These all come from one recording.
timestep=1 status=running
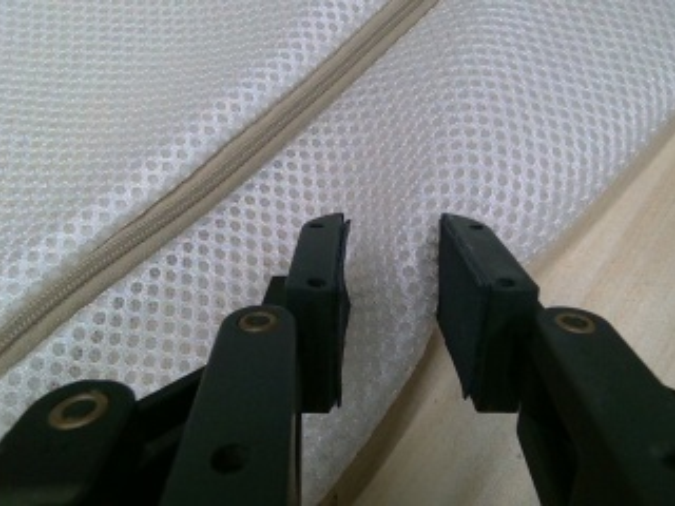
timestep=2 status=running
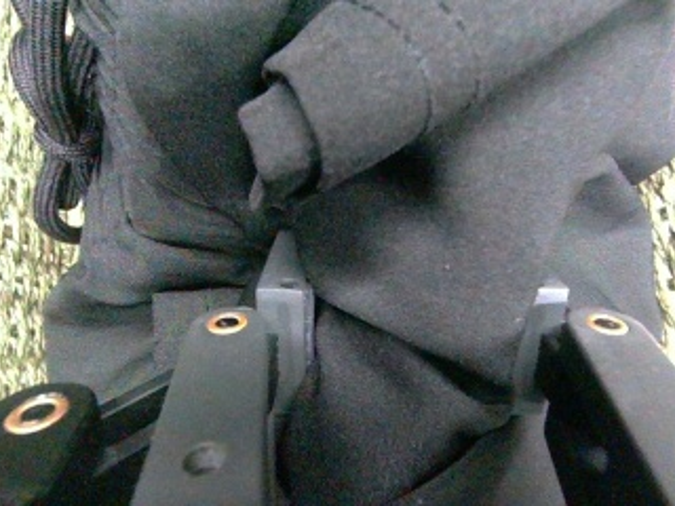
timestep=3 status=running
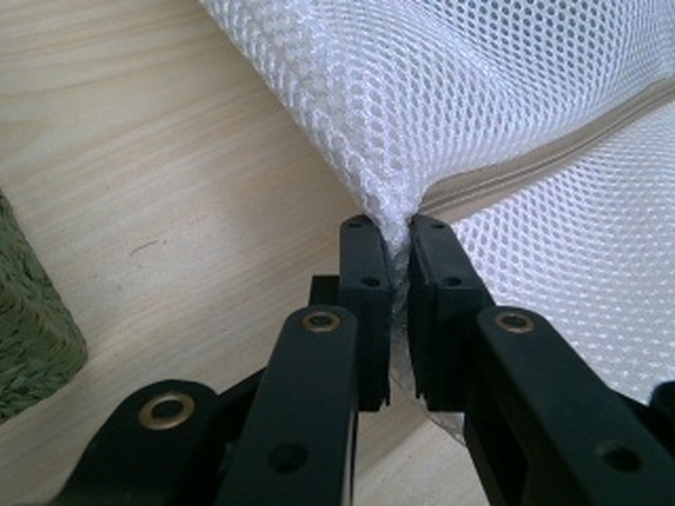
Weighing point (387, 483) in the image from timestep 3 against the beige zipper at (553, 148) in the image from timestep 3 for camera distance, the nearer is point (387, 483) in the image from timestep 3.
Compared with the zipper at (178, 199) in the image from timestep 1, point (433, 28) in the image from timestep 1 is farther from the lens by 2.3cm.
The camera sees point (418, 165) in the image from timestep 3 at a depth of 13.2cm.
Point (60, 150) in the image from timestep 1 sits 13.2cm from the camera.
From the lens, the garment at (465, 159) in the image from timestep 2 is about 7.4cm away.
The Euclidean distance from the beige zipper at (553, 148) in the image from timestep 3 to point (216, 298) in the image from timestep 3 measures 14.7cm.
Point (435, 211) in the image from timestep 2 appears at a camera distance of 7.8cm.
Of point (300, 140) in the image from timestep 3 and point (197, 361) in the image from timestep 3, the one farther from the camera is point (300, 140) in the image from timestep 3.
